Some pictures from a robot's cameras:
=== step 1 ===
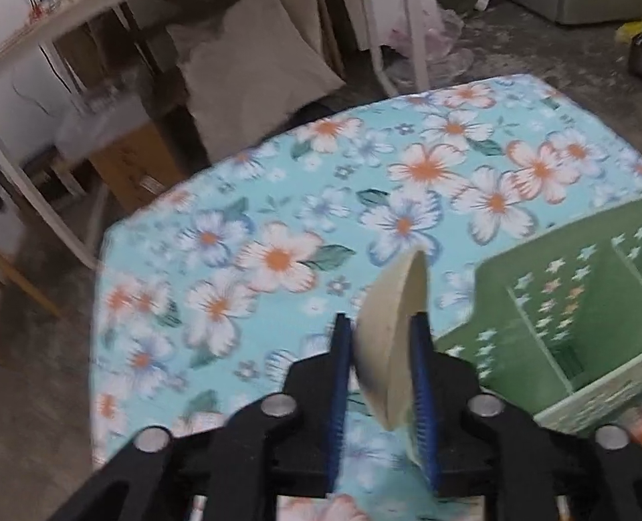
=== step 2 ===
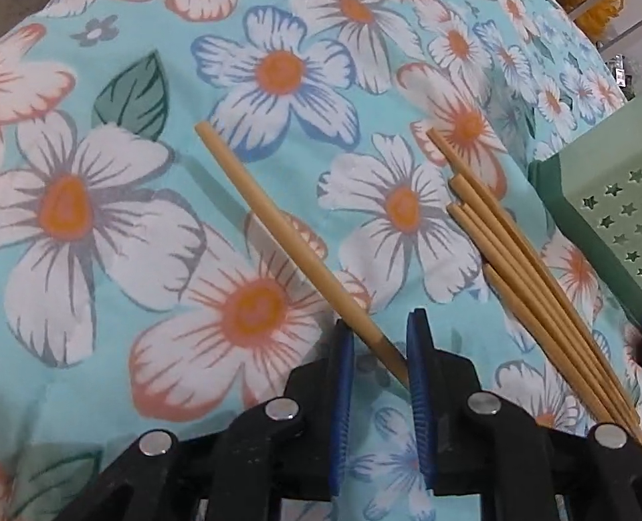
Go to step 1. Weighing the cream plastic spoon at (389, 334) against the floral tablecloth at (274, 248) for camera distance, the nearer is the cream plastic spoon.
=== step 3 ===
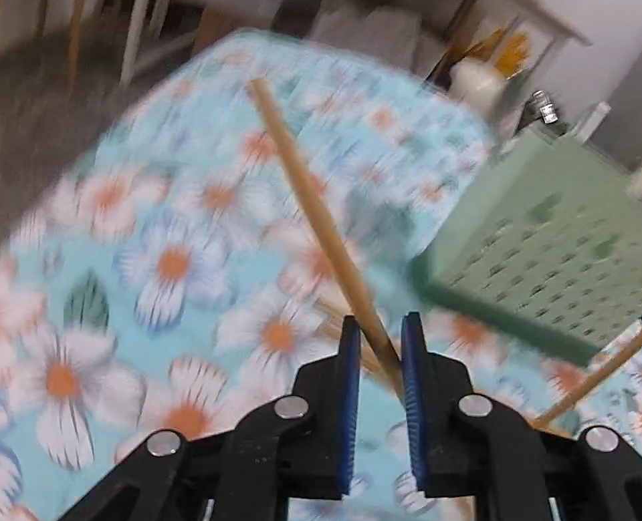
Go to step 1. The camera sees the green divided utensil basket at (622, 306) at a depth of 16.0 cm.
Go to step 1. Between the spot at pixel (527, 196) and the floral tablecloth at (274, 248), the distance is 21.4 cm.
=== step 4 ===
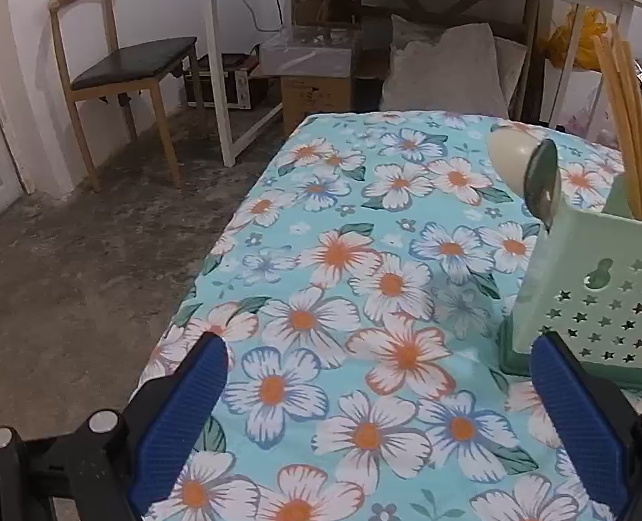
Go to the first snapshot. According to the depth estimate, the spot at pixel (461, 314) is 27.4 cm from the camera.
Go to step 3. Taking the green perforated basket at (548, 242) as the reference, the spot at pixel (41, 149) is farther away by 60.3 cm.
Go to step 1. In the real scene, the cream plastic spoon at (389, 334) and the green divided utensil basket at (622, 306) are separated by 13.7 cm, point to point.
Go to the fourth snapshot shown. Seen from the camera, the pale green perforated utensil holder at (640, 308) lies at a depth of 19.4 cm.
